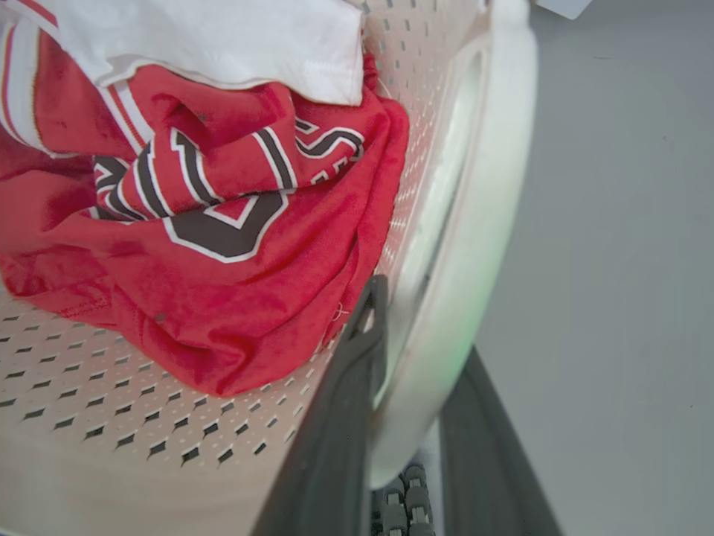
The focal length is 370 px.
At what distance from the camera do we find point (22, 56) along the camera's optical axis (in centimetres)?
17.6

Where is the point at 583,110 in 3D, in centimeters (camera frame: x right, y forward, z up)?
(25.9, 38.8, 18.1)

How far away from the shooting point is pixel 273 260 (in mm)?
185

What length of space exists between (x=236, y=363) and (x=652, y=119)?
49.6cm

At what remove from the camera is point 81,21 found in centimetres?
16.4

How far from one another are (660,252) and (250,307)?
1.500 ft

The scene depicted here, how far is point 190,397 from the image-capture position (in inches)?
7.64

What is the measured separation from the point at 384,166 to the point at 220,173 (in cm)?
8.8

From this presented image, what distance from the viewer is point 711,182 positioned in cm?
37.8

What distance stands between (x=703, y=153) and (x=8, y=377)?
63.1cm

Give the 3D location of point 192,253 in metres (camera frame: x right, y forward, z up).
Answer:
(-0.078, 0.182, 0.007)

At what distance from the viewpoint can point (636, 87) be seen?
38.0 centimetres

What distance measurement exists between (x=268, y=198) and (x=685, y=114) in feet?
1.601

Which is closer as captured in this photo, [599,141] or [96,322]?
[96,322]

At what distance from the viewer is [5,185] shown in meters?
0.203

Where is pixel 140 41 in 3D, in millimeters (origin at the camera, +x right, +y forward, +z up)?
(-97, 170, 102)

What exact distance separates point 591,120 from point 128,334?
0.476 meters

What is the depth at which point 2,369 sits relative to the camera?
18.4 centimetres

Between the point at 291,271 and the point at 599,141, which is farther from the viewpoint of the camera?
the point at 599,141

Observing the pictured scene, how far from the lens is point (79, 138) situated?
0.193 meters
